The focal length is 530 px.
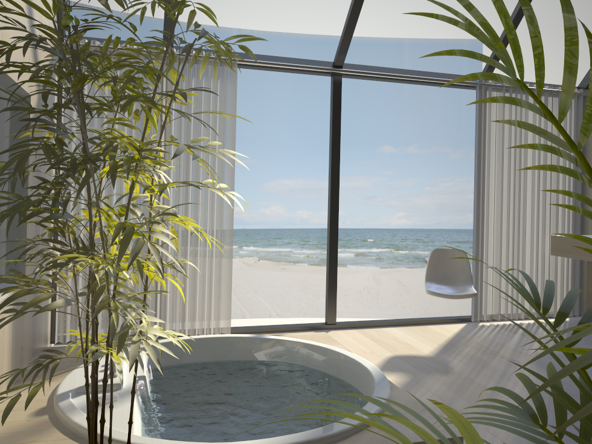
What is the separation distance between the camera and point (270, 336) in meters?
3.50

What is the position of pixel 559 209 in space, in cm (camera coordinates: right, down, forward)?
(238, -12, 482)

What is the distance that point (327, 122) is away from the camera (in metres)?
14.7

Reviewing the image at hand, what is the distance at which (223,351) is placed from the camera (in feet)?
11.3

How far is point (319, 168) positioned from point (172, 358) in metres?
11.8

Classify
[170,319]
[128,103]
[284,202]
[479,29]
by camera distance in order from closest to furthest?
1. [479,29]
2. [128,103]
3. [170,319]
4. [284,202]

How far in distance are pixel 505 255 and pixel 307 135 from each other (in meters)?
10.5

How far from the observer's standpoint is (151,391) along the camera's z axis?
2885 millimetres

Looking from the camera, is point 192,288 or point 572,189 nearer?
point 192,288

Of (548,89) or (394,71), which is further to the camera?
(548,89)

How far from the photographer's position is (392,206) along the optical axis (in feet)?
48.9

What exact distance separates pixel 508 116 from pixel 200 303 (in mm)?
3030

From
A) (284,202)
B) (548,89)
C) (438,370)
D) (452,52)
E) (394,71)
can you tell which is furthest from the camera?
(284,202)

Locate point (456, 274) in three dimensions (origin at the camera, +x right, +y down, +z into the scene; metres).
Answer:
(1.27, 0.41, 4.26)

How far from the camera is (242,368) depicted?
328cm

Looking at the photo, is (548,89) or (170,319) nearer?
(170,319)

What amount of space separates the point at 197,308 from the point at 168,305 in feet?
0.67

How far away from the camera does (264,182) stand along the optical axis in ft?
47.8

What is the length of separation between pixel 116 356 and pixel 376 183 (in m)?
13.6

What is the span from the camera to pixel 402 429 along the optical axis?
7.34 ft

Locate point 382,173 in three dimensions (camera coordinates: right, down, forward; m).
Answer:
(2.40, -1.37, 14.86)

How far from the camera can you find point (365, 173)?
1485 centimetres

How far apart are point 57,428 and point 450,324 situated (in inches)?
131
